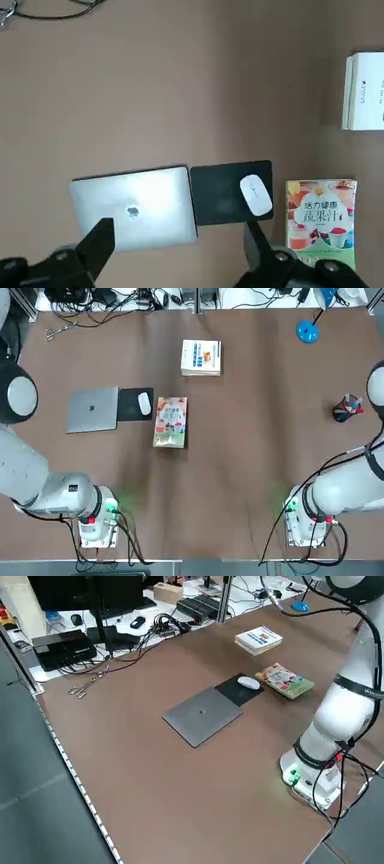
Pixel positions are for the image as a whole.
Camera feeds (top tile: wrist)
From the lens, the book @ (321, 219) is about 602 mm away.
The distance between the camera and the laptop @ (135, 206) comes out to 599 mm.
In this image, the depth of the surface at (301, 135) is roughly 581 mm.
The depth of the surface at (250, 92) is 561 mm.
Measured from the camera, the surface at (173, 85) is 558 mm away.
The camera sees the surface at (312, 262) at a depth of 612 mm.
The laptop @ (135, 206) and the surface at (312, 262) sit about 491 mm from each other.
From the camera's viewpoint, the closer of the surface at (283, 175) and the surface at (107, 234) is the surface at (107, 234).
